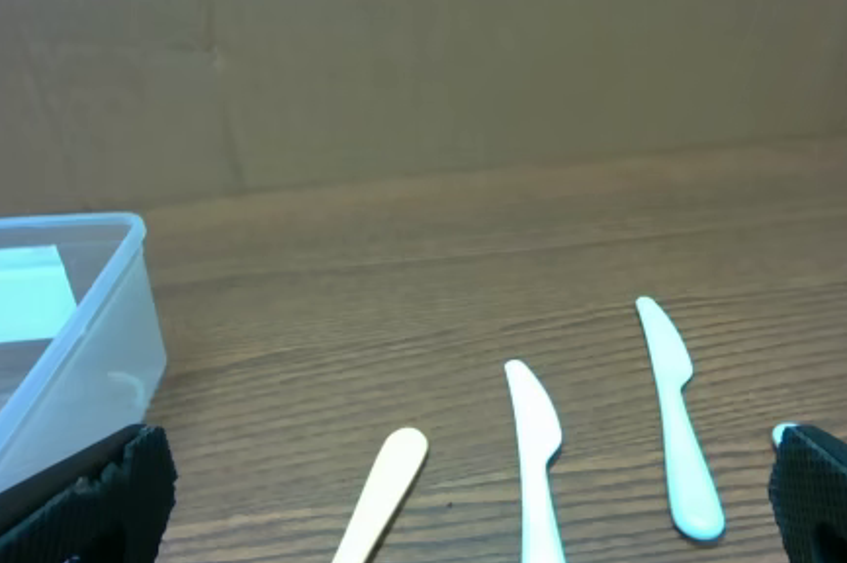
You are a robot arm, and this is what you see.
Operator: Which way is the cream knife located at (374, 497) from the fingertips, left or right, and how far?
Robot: left: 4.2 cm
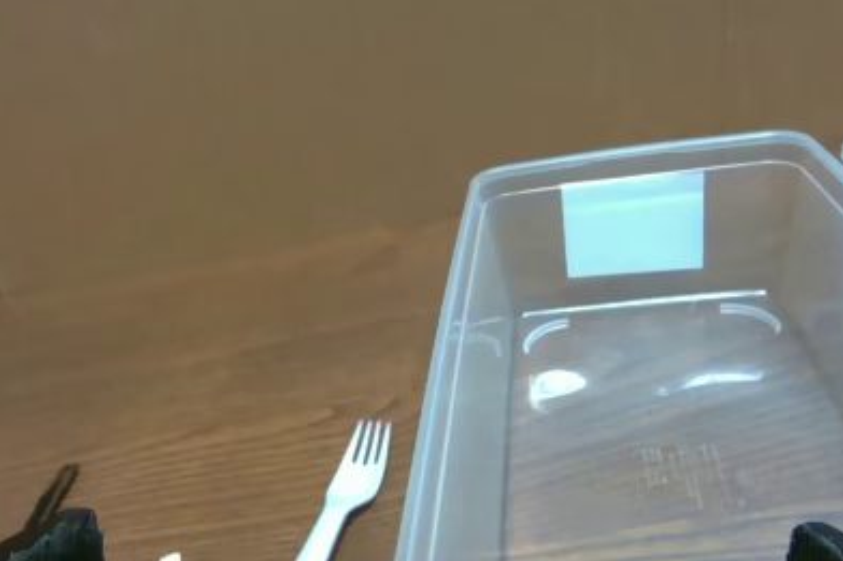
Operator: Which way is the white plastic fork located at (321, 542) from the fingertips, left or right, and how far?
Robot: left: 5.7 cm
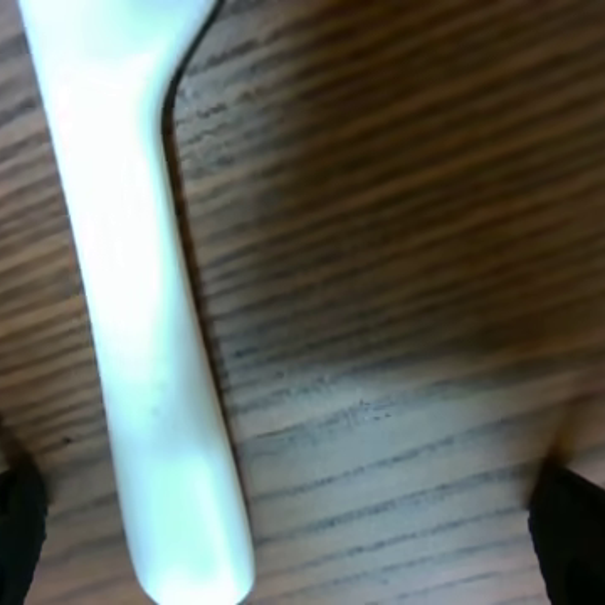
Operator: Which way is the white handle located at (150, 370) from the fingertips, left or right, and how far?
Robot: left: 1.8 cm
